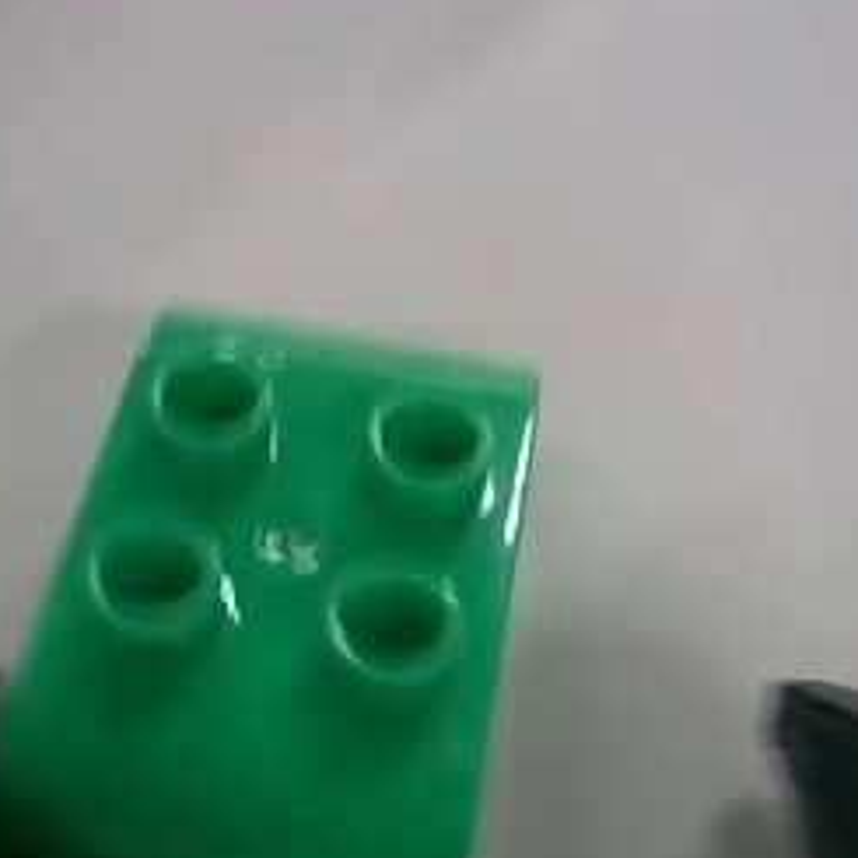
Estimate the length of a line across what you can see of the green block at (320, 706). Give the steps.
Real size: about 3.0 cm
Opposite edges: (28, 641), (490, 744)
Size in the image = sqrt((490 - 28)^2 + (744 - 641)^2) = 473 px
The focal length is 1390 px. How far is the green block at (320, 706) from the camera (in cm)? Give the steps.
Depth = focal length * real size / size in the image = 1390 * 3.0 / 473 = 8.8 cm
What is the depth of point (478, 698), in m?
0.089
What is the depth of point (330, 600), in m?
0.089
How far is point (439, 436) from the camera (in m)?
0.100
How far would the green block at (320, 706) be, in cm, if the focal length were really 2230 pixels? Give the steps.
Depth = focal length * real size / size in the image = 2230 * 3.0 / 473 = 14.1 cm
